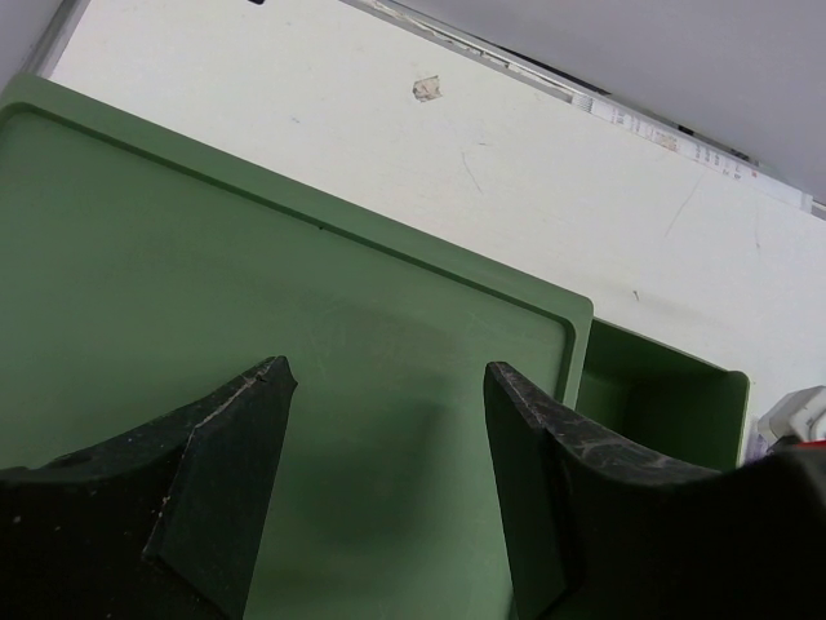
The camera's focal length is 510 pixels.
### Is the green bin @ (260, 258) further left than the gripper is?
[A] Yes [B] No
A

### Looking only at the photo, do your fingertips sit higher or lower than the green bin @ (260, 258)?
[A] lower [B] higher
A

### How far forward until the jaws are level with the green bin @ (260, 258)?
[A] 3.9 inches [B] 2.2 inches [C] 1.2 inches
C

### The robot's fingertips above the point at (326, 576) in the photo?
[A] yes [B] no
A

